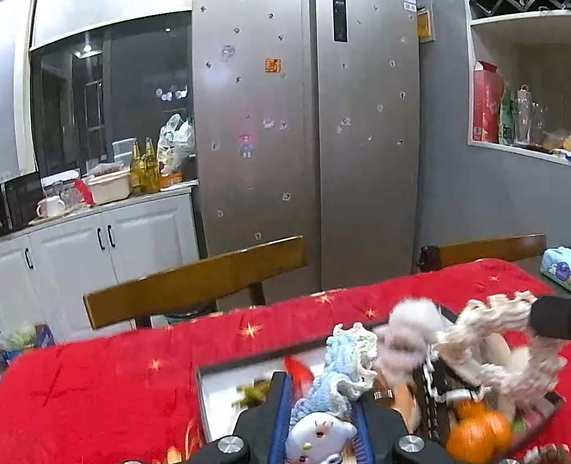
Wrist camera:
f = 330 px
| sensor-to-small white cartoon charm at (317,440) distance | 8.1 cm |
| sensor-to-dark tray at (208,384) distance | 30.1 cm |
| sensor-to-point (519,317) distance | 11.4 cm |
